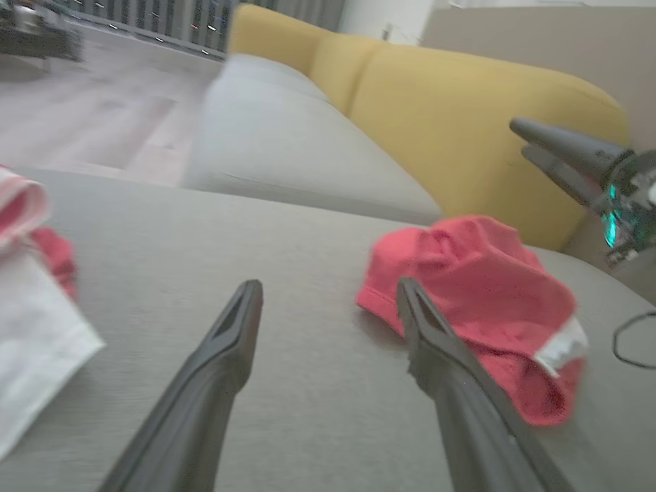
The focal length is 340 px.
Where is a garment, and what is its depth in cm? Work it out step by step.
Position in the image: (505, 305)
Opposite edges: (388, 235), (581, 367)
Size in the image = √((581 − 388)² + (367 − 235)²) = 234 px
Physical size ≈ 20.9 cm
Distance from the camera = focal length × physical size / size in the image = 340 × 20.9 / 234 = 30.4 cm
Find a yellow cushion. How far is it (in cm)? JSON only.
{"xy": [344, 54], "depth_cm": 188.8}
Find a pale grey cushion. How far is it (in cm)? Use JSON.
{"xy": [281, 151], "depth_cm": 70.6}
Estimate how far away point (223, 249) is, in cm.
32.6
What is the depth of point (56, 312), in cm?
17.6
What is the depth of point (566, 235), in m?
0.840
